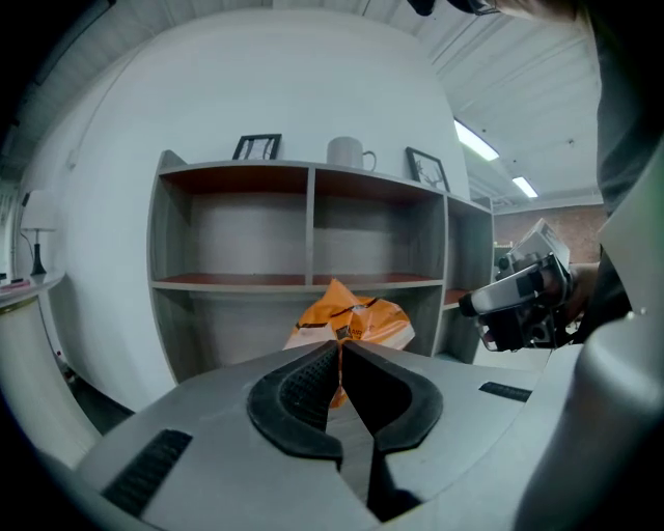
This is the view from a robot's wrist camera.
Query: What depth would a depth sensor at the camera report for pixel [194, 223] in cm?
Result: 30.7
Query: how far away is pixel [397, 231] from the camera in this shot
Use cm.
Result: 43.5
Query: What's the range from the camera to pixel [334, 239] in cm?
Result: 39.6
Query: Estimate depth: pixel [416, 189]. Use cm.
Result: 30.6
